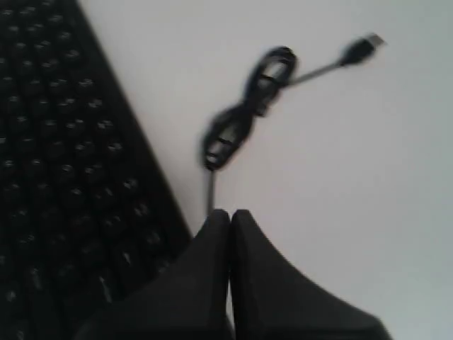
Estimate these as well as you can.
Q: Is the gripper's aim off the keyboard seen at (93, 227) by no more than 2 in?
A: No.
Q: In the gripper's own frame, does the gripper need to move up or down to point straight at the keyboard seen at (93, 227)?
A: Down.
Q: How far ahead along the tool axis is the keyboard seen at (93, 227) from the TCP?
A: 100 mm.
